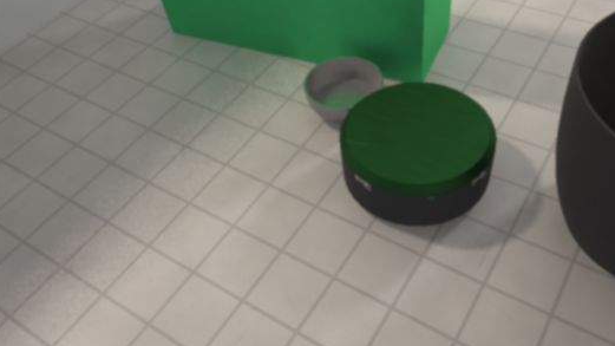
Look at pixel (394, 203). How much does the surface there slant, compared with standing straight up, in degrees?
0°
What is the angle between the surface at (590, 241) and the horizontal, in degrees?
74°
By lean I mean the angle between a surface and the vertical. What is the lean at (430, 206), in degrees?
0°
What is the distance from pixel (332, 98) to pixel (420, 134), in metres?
0.09 metres
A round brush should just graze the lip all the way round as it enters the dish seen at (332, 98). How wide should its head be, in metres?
0.05 metres
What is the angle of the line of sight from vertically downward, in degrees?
41°
